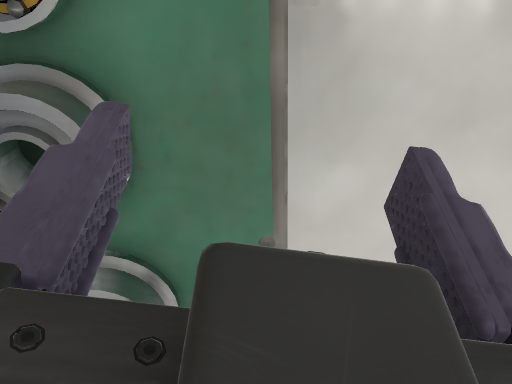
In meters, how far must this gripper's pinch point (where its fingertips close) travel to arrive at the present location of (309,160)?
1.199

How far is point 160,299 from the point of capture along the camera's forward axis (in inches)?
18.25

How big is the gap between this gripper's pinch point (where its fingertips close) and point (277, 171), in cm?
25.4

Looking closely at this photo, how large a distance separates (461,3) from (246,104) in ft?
3.284

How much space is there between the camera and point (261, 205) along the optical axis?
425 millimetres

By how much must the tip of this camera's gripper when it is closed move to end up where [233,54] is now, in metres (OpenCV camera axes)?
(-0.021, -0.098, 0.196)

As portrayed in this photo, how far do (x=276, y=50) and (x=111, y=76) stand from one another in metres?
0.136

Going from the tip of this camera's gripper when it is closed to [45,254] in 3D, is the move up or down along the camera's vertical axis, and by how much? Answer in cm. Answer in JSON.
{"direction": "down", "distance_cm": 2.5}

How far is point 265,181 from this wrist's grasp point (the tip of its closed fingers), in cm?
25.4

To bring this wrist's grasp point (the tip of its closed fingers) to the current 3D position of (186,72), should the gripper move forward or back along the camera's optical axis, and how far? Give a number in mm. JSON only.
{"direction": "forward", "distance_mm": 203}

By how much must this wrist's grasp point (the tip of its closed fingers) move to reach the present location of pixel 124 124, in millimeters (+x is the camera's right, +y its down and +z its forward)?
(-46, -10, -15)

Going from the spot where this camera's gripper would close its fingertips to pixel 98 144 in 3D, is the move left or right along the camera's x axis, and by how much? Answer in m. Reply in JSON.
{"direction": "left", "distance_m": 0.048}

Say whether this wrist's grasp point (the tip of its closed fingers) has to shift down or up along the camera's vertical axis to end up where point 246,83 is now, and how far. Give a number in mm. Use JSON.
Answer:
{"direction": "up", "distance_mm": 78}

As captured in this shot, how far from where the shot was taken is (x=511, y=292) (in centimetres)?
10.2

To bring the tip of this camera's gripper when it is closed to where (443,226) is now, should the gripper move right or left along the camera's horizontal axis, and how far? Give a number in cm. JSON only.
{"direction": "right", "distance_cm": 4.7}

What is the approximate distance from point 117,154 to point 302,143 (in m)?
1.200

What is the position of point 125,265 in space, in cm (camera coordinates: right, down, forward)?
(-13.1, 7.4, 44.7)

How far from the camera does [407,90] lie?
1236mm

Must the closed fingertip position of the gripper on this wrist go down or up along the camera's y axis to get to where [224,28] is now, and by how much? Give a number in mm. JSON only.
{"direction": "up", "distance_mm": 115}

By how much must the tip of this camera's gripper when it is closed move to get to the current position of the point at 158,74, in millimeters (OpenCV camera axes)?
(-83, -84, 204)
